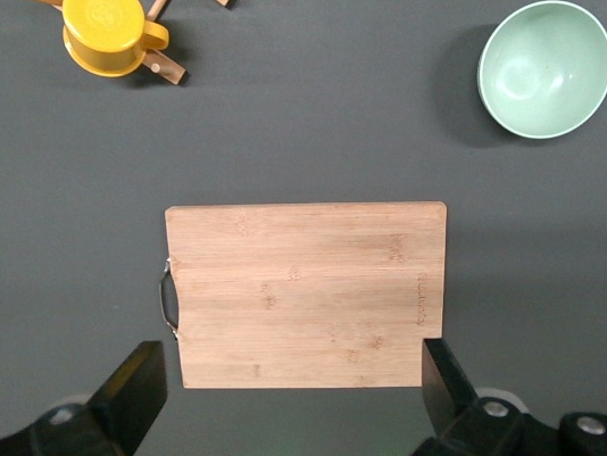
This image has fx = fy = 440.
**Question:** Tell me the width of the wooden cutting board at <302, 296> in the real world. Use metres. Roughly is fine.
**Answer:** 0.32 m

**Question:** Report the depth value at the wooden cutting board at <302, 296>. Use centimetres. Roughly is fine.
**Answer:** 54 cm

